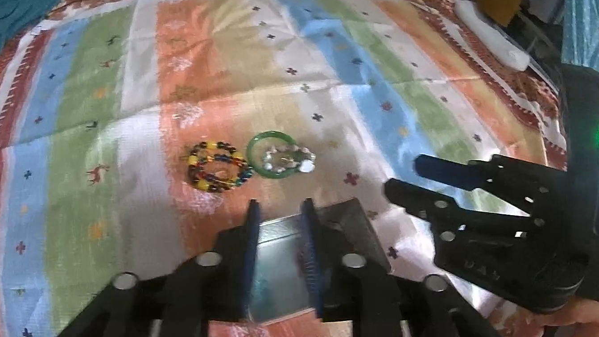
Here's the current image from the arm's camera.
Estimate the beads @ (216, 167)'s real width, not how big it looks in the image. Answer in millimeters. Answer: 79 mm.
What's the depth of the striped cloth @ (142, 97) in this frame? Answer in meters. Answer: 0.397 m.
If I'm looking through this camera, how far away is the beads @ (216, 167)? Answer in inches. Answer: 13.9 in.
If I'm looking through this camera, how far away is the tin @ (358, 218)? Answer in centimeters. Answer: 27.6 cm.
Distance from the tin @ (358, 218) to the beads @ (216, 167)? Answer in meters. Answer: 0.189 m.
